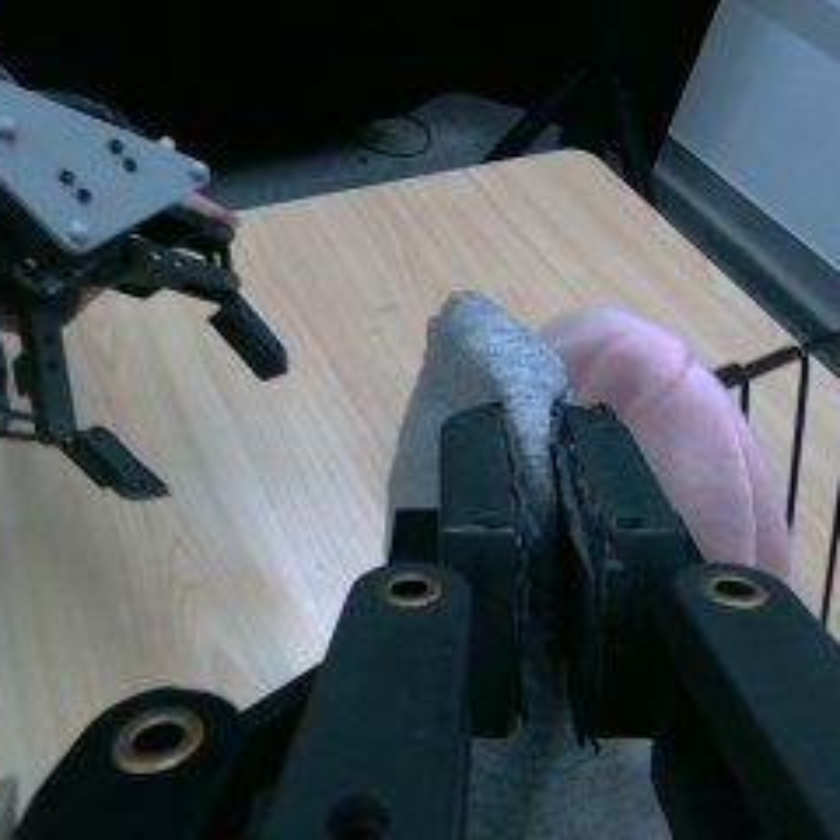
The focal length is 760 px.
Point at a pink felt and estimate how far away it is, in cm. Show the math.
Position in the image: (638, 376)
Opposite edges: (581, 310), (790, 564)
Size in pixels = sqrt((790 - 581)**2 + (564 - 310)**2) = 329 px
Physical size ~ 11.9 cm
Distance = focal length * physical size / size in pixels = 760 * 11.9 / 329 = 27.5 cm
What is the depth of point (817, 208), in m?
1.570
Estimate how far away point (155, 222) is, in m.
0.311
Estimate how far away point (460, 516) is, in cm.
8.1
